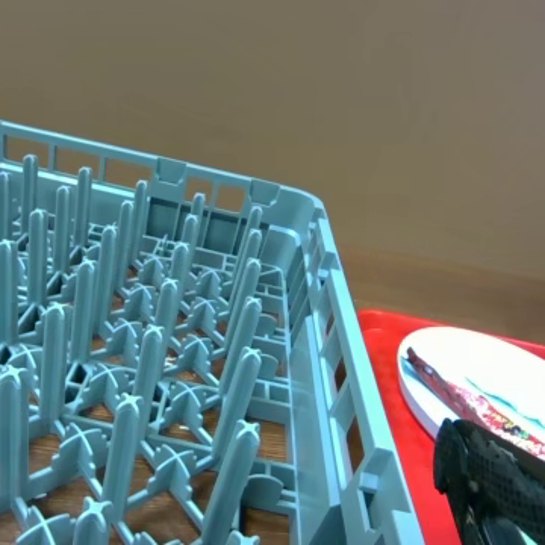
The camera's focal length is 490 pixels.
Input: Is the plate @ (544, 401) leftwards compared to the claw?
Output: no
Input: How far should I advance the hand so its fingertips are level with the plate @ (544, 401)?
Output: about 0.257 m
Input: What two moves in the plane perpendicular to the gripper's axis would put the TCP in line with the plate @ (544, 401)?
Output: right: 0.292 m and down: 0.210 m
